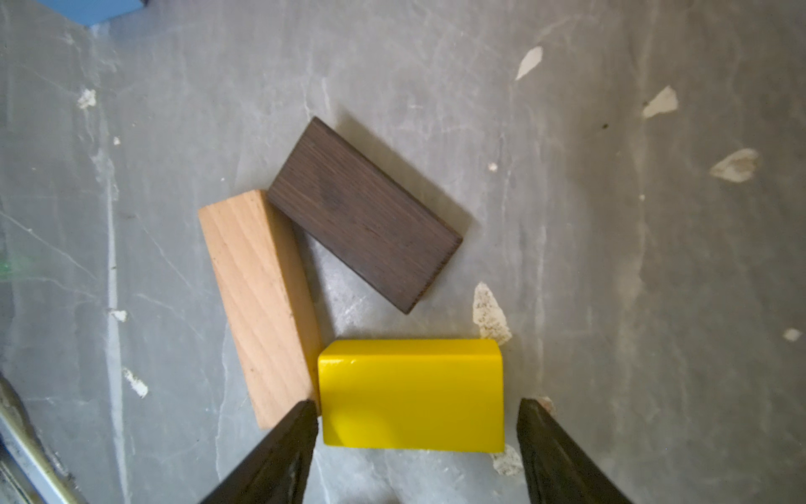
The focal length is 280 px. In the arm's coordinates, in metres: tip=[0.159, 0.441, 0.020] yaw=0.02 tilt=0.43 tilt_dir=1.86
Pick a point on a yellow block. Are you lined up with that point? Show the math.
Yellow block: pixel (404, 392)
Spot straight below the gripper: (413, 415)
Gap right in the picture: about -0.002 m
Gap up in the picture: about 0.009 m
Picture right, in the arm's axes = (cos(yaw), sin(yaw)) = (cos(0.02), sin(0.02)) = (1.000, 0.020)
Picture up, in the arm's axes = (-sin(yaw), cos(yaw)) = (-0.020, 1.000)
Move = gap right * picture right + gap up * picture up = -0.002 * (1.000, 0.020) + 0.009 * (-0.020, 1.000) = (-0.002, 0.009) m
Target = tip + move = (0.159, 0.441) + (-0.002, 0.009) = (0.157, 0.450) m
Length of the move = sqrt((-0.002)^2 + 0.009^2) = 0.009 m
Lined up (within 0.02 m)? 0.009 < 0.02, so yes
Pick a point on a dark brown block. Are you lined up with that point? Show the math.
Dark brown block: pixel (396, 244)
Spot straight below the gripper: (413, 415)
Gap right in the picture: about -0.005 m
Gap up in the picture: about 0.053 m
Picture right, in the arm's axes = (cos(yaw), sin(yaw)) = (cos(0.02), sin(0.02)) = (1.000, 0.020)
Picture up, in the arm's axes = (-sin(yaw), cos(yaw)) = (-0.020, 1.000)
Move = gap right * picture right + gap up * picture up = -0.005 * (1.000, 0.020) + 0.053 * (-0.020, 1.000) = (-0.006, 0.053) m
Target = tip + move = (0.159, 0.441) + (-0.006, 0.053) = (0.153, 0.494) m
Length of the move = sqrt((-0.006)^2 + 0.053^2) = 0.053 m
Lined up (within 0.02 m)? 0.053 >= 0.02, so no
